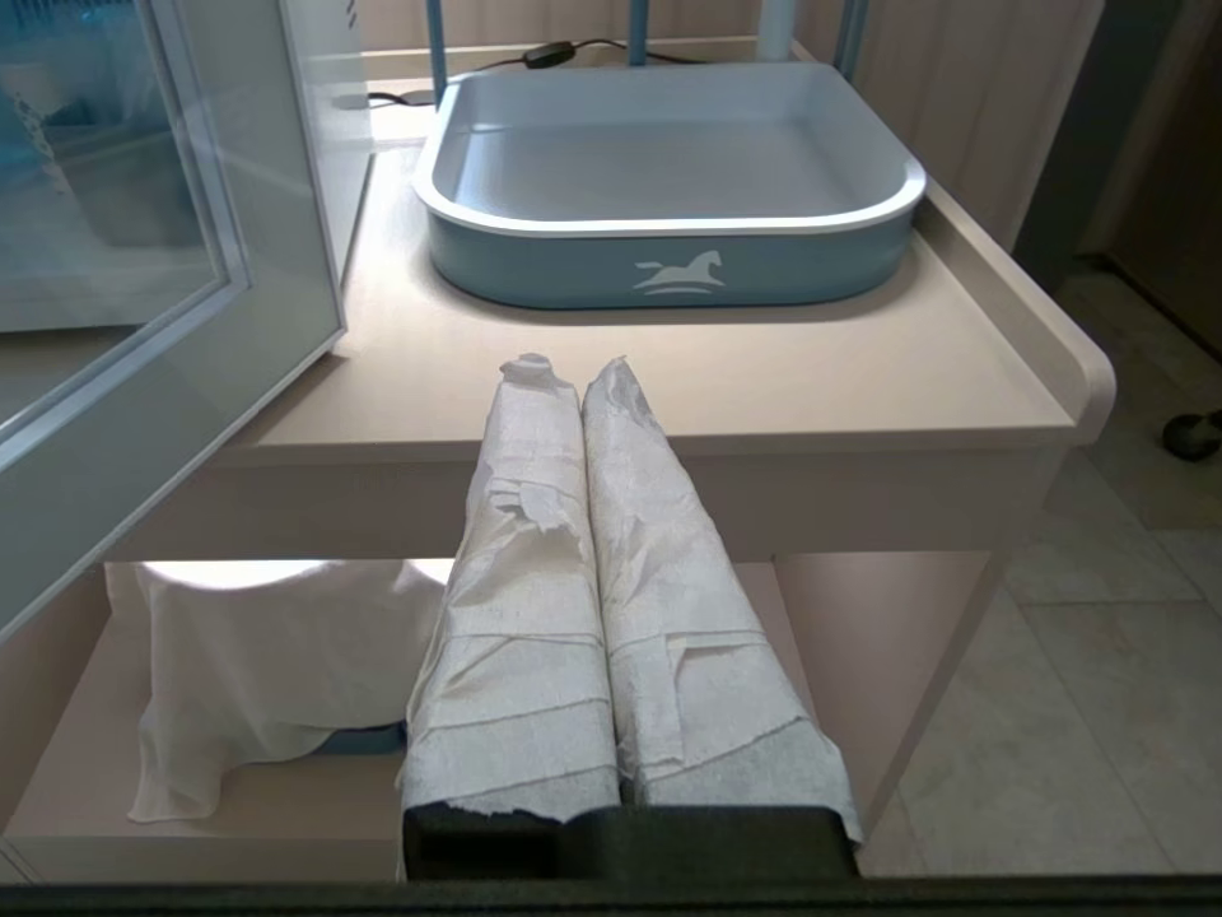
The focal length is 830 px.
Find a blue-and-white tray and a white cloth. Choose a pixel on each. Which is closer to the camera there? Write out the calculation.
Blue-and-white tray: pixel (663, 191), depth ≈ 68.9 cm
White cloth: pixel (261, 687), depth ≈ 76.8 cm
Depths: 68.9 < 76.8
Answer: blue-and-white tray
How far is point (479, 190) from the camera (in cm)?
69.4
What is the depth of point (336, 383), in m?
0.49
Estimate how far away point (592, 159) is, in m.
0.74
